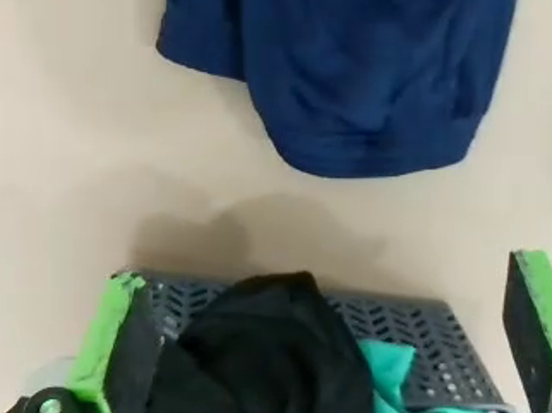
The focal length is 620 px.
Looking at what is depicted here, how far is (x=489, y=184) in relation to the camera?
460mm

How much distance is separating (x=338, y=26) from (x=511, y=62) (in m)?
0.139

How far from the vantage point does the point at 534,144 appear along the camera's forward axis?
1.456 ft

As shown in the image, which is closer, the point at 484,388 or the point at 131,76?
the point at 131,76

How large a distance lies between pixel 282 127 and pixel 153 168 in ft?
0.340

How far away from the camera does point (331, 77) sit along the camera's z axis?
36.5 cm

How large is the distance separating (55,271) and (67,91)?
0.152 meters

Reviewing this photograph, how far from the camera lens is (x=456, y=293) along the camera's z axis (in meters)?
0.518

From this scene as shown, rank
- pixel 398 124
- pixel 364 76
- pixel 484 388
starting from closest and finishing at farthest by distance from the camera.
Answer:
pixel 364 76 < pixel 398 124 < pixel 484 388

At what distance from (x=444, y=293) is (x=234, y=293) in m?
0.226

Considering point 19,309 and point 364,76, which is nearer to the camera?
point 364,76

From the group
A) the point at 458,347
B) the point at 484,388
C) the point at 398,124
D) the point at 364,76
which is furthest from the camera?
the point at 458,347

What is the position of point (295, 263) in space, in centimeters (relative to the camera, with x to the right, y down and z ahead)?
(1.5, 4.5, 49.1)

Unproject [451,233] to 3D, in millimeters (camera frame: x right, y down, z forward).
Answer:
(139, 23, 483)

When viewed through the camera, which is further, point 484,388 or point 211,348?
point 484,388

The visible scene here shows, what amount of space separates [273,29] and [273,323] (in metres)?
0.170

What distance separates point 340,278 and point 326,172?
0.418 ft

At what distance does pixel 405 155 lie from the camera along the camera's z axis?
40.8 centimetres

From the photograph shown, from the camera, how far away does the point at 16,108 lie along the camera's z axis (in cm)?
40.3

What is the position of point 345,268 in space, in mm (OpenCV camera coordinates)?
(55, 50, 497)

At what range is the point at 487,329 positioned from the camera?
21.43 inches

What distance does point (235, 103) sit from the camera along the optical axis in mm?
412

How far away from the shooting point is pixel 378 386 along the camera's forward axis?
0.369 m
